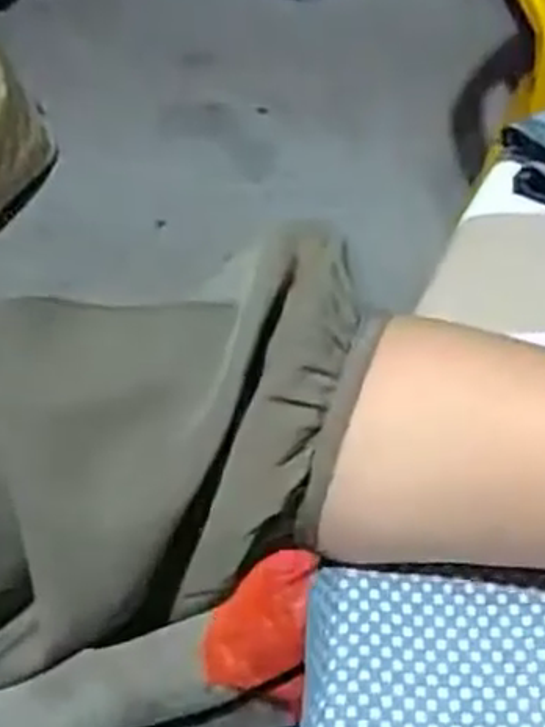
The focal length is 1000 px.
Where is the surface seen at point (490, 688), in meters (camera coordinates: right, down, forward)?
(0.065, 0.097, 0.289)

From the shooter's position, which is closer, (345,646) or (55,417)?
(55,417)

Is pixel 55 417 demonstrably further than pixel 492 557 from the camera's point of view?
No

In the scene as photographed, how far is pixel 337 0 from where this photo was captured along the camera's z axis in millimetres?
2245

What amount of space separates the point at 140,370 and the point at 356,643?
0.108 metres

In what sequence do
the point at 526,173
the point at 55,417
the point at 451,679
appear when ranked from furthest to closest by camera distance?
the point at 526,173
the point at 451,679
the point at 55,417

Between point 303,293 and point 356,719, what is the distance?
0.127 metres

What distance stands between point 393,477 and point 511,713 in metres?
0.079

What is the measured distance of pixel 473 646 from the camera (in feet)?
0.983

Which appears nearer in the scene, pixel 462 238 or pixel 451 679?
pixel 451 679

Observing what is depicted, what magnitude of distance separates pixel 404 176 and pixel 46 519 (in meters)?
1.748

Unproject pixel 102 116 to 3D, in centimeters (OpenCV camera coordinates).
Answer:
(-33.8, -49.3, 208.6)

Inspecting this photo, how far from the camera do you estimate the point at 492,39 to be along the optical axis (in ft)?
6.887

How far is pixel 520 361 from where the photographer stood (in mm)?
286

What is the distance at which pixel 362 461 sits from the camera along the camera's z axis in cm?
28.7

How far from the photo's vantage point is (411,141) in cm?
187.8

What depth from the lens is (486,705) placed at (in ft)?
0.937

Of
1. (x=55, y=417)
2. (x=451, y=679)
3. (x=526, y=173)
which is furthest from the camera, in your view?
(x=526, y=173)

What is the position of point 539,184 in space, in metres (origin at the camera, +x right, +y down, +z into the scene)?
(0.117, -0.078, 0.435)

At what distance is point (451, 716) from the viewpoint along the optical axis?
0.933ft

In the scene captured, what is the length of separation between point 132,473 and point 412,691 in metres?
0.107

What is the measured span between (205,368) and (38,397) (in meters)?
0.047

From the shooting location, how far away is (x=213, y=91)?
1981mm
